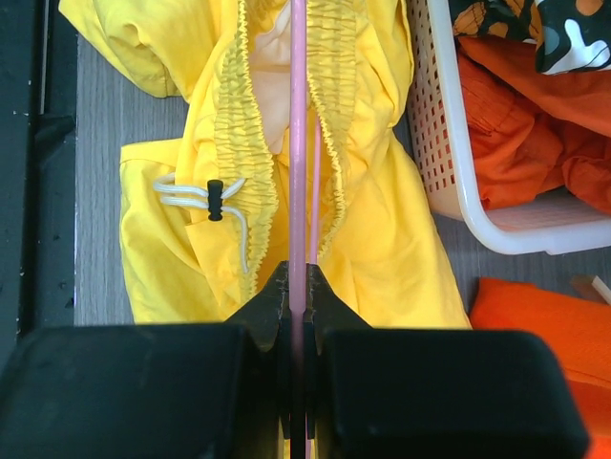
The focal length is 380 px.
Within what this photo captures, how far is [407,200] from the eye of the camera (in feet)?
0.95

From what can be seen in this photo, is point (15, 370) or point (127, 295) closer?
point (15, 370)

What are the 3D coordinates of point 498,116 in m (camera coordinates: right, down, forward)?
(0.136, -0.080, 0.263)

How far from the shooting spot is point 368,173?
0.27 meters

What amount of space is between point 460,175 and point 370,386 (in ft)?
0.69

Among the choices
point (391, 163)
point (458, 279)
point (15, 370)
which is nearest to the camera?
point (15, 370)

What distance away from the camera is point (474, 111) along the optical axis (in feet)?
0.86

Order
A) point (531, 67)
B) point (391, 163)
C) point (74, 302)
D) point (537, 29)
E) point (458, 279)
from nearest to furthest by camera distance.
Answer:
point (537, 29) → point (531, 67) → point (74, 302) → point (391, 163) → point (458, 279)

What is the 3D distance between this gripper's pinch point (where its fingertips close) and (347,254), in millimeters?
132

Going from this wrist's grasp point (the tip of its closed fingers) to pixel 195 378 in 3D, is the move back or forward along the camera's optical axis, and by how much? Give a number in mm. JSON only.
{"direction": "back", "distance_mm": 115}

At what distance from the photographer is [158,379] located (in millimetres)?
32

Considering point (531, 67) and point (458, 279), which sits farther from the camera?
point (458, 279)

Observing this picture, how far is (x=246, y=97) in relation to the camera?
190 millimetres

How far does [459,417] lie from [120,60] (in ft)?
0.92

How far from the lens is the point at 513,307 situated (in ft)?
0.94

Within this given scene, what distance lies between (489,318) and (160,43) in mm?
312

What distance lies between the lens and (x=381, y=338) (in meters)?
0.04

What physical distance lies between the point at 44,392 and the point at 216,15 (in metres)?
0.27

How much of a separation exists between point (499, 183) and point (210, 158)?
0.22 meters

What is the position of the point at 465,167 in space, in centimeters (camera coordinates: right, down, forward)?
(9.4, -3.6, 22.2)

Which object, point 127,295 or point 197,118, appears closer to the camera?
point 197,118

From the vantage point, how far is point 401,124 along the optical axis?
1.070 feet

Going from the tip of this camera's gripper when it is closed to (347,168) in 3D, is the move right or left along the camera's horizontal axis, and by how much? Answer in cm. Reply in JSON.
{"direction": "right", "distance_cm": 2.8}

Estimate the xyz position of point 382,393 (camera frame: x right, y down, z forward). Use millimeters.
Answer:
(7, 14, 33)

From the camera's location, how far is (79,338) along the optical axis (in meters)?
0.03

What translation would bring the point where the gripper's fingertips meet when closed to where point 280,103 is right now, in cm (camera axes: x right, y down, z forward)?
(-1.4, -9.7, 8.6)

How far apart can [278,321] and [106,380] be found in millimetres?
58
